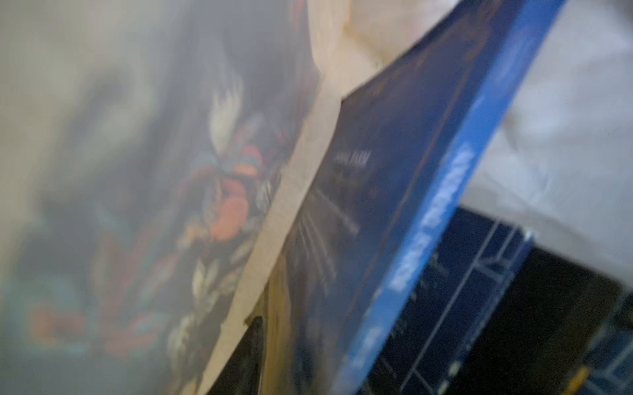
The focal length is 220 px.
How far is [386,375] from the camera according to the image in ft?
0.207

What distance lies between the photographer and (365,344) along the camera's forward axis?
4.8cm

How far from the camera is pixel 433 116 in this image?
0.171 ft

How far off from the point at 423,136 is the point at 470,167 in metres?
0.013

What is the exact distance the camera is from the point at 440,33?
69mm

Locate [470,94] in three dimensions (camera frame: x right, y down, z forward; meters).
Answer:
(0.033, -0.019, 0.044)

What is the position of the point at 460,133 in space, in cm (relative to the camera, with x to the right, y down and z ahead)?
(2.9, -1.2, 4.2)

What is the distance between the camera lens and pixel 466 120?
0.137ft

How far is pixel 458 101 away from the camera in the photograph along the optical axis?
0.151ft

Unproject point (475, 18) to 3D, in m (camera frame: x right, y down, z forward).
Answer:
(0.043, -0.043, 0.056)

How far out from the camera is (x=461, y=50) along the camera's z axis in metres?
0.054

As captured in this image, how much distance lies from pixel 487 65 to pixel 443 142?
16 millimetres

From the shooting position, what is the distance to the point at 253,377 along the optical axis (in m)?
0.071

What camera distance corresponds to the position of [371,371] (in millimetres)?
61
